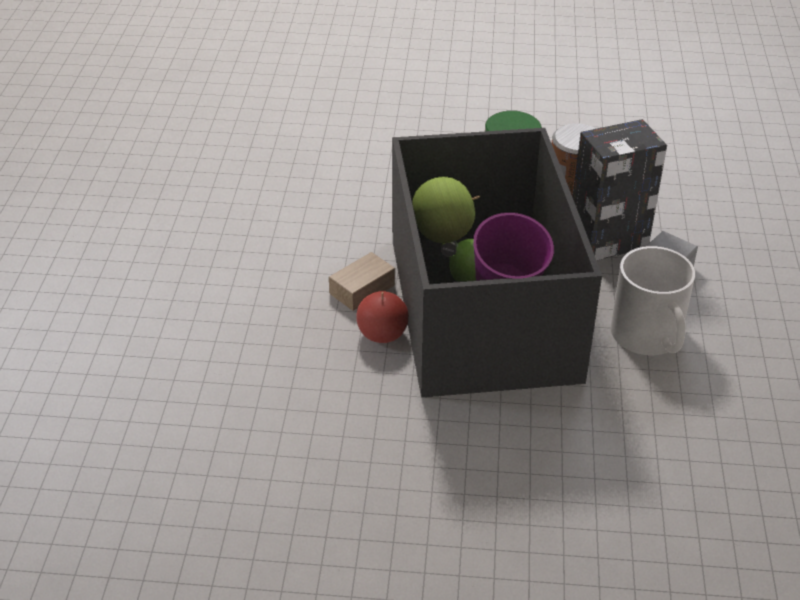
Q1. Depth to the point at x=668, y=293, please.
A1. Roughly 1.39 metres.

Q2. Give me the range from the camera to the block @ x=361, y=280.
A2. Roughly 1.52 metres.

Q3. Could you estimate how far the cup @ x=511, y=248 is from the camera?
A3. Roughly 1.39 metres.

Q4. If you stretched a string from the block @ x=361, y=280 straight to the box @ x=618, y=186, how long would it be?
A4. Roughly 0.35 metres.

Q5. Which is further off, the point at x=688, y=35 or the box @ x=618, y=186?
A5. The point at x=688, y=35.

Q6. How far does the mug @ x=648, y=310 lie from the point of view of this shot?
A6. Roughly 1.41 metres.

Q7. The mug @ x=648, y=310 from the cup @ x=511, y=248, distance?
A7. Roughly 0.18 metres.

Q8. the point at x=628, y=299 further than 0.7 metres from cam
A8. Yes.

